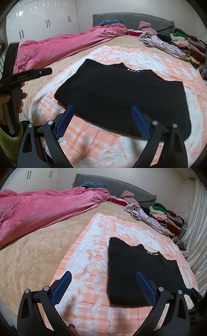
(1) How much farther from the camera is the spot at pixel column 55, row 59 than the spot at pixel column 97, row 101 in cm? Return JSON.
Solution: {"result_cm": 31.4}
(2) How much farther from the camera is the spot at pixel column 85, row 25 than the spot at pixel column 165, row 63 in cm? Return JSON.
Solution: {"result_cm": 169.3}
(3) How much farther from the camera is the spot at pixel column 145, row 77 than the spot at pixel column 83, row 118 in cm? Return JSON.
Solution: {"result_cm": 7.2}
(4) From the camera, how far is the spot at pixel column 113, row 129 in cm? Return JSON.
Solution: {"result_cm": 14.6}
